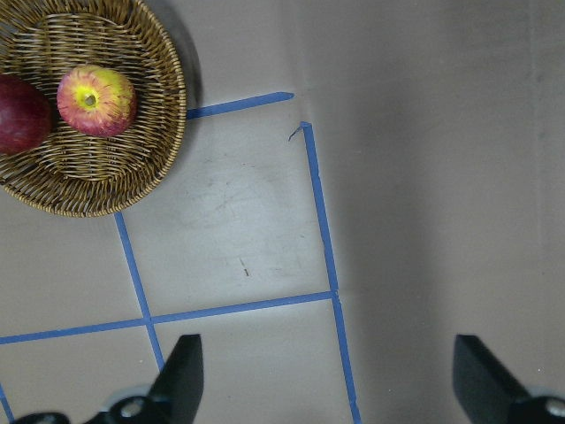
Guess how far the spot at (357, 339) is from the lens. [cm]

Approximately 49.9 cm.

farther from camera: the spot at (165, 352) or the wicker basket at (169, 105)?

Probably the spot at (165, 352).

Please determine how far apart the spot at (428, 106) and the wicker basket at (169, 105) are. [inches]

About 10.7 in apart.

